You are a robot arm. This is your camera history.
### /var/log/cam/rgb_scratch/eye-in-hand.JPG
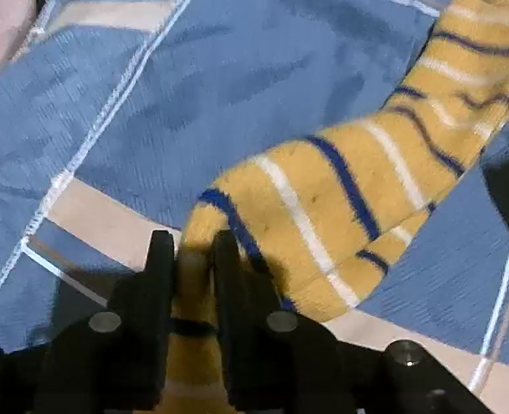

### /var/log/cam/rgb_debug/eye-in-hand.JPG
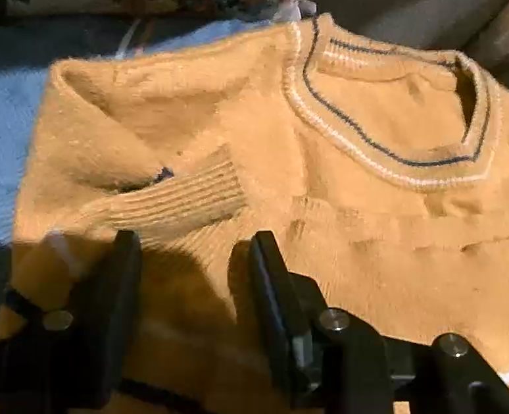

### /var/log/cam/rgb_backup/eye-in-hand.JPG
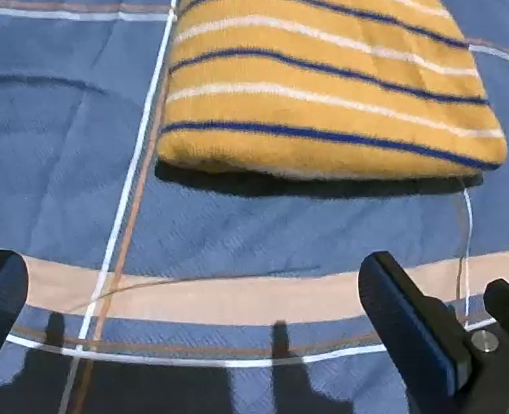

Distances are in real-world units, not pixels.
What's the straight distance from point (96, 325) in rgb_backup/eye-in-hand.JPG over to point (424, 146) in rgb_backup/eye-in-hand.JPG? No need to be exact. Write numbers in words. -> nineteen centimetres
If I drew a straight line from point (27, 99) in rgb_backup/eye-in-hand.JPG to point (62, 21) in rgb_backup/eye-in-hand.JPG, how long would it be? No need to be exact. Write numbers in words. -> seven centimetres
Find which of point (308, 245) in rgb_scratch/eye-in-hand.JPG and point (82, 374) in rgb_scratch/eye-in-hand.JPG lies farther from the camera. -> point (308, 245) in rgb_scratch/eye-in-hand.JPG
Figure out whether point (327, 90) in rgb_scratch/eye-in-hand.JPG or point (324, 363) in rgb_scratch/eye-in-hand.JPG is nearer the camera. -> point (324, 363) in rgb_scratch/eye-in-hand.JPG
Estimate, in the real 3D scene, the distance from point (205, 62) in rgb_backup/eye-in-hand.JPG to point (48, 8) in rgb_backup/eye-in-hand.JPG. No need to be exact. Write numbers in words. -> fifteen centimetres
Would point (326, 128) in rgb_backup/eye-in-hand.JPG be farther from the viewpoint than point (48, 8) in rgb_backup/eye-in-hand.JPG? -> no
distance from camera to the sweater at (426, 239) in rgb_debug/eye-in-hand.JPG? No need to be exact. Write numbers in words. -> fifteen centimetres
